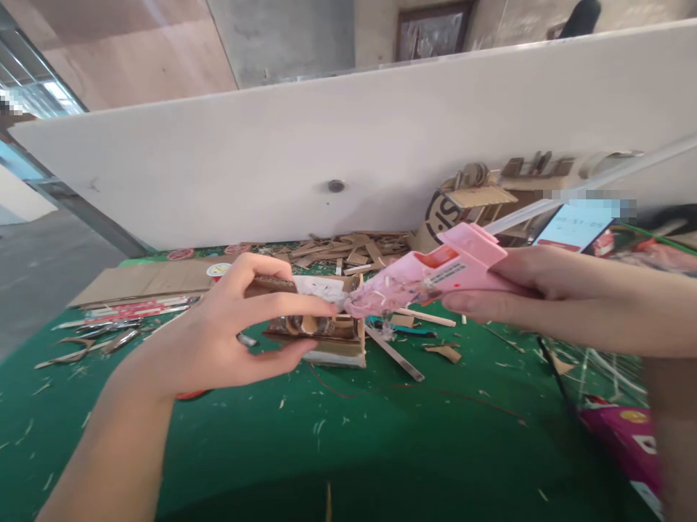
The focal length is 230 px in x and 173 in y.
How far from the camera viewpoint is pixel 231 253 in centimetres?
58.6

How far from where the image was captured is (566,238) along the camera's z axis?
0.480m

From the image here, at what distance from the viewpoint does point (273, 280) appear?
150 millimetres

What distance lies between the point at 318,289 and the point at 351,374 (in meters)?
0.217

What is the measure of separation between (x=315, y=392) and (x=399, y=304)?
26.1 centimetres

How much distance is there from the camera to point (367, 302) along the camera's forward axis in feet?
0.483

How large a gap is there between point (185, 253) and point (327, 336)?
2.095 feet

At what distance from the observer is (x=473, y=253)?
120 millimetres

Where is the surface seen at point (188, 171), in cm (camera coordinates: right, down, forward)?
(-31.6, -23.5, 41.8)

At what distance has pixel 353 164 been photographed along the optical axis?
439 mm

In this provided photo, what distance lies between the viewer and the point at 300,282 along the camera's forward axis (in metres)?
0.205

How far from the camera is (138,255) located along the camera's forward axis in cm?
61.4

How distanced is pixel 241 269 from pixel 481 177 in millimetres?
375

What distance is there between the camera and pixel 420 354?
0.343 meters

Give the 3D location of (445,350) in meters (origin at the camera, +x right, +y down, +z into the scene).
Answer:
(0.137, 0.169, 0.344)

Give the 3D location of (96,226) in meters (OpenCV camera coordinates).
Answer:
(-0.628, -0.114, 0.503)
